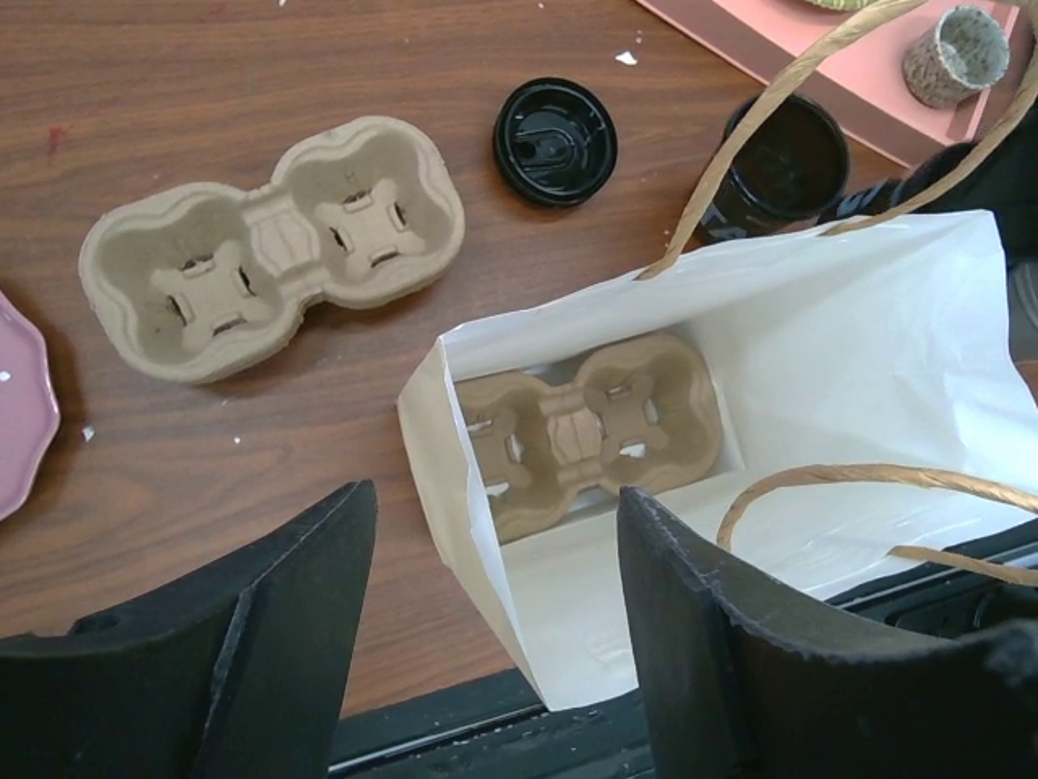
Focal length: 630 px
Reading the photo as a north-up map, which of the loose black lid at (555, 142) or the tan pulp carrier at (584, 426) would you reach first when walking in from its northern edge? the loose black lid
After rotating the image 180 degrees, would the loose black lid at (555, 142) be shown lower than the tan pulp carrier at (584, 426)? yes
